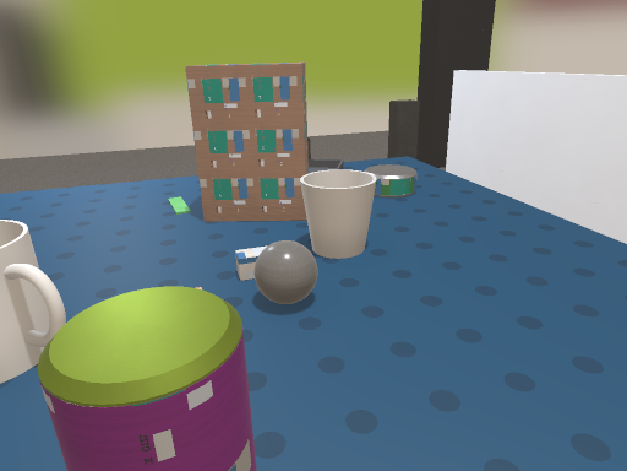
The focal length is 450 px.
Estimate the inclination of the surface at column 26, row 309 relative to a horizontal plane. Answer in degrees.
90 deg.
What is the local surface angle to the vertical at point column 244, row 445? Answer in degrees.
0 deg.
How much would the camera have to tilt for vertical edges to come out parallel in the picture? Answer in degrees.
22 deg.
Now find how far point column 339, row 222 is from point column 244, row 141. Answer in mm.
188 mm.
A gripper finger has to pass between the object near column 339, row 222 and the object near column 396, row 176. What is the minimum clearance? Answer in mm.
169 mm.
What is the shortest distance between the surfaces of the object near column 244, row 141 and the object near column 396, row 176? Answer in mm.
102 mm.
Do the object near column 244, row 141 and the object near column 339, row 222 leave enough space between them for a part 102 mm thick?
No.
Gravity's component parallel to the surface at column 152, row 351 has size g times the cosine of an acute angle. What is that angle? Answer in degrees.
90 deg.
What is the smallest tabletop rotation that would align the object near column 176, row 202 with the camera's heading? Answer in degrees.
25 deg.
